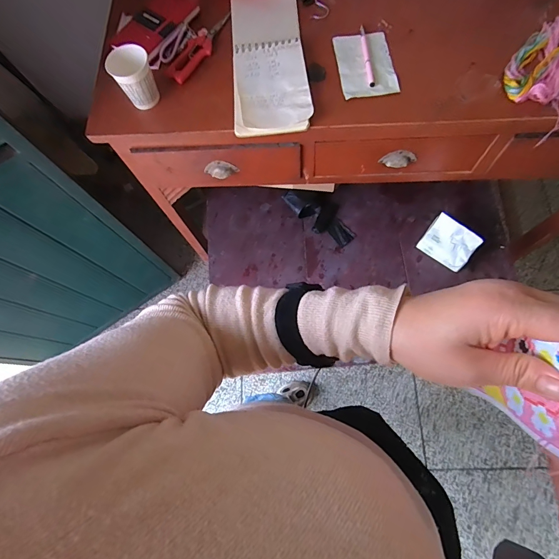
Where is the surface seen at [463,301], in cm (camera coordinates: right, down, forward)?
(11.7, 1.4, 22.8)

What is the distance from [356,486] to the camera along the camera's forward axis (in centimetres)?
19.4

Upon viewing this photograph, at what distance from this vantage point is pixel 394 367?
4.170ft

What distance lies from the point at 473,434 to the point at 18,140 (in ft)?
4.777

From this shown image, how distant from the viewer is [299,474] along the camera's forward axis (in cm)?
19.0

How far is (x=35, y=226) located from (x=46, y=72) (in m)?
0.785

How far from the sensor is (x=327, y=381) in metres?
1.286

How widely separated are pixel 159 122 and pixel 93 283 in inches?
22.73

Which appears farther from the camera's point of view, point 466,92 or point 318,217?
point 318,217

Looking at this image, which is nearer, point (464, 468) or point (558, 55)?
point (558, 55)

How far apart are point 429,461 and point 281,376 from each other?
0.561 m

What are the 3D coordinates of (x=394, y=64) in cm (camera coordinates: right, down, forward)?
(21.7, -40.8, 67.7)

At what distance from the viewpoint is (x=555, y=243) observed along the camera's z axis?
137.8cm

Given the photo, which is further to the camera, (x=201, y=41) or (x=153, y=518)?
(x=201, y=41)

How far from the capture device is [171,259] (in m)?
1.531

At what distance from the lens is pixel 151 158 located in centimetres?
76.7

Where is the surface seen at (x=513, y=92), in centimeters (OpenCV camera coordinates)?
(40.9, -32.7, 62.4)

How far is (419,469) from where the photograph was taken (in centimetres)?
45.6

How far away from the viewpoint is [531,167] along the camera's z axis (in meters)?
0.759

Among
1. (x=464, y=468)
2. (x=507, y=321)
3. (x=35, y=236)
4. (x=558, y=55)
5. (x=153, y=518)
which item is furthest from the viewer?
(x=464, y=468)

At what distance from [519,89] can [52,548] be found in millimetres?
819

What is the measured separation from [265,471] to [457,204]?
942mm

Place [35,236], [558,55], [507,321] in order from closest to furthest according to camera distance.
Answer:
[507,321], [558,55], [35,236]
